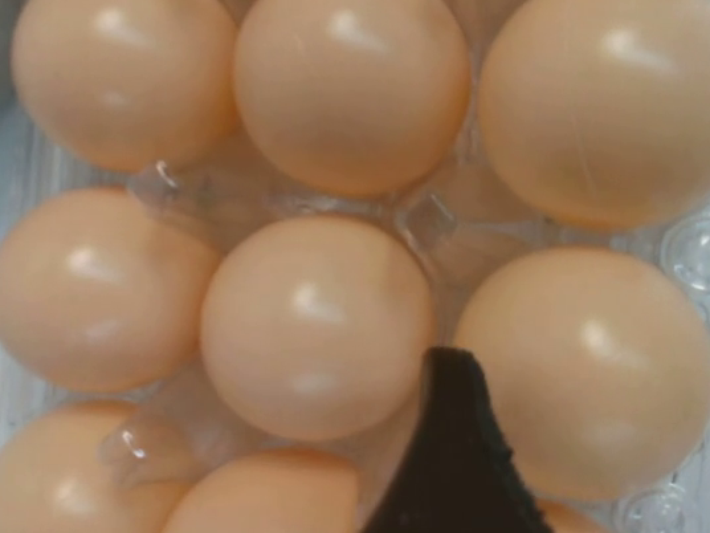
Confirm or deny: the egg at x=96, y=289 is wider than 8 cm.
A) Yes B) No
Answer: B
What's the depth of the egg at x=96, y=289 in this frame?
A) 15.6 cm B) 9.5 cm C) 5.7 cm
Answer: A
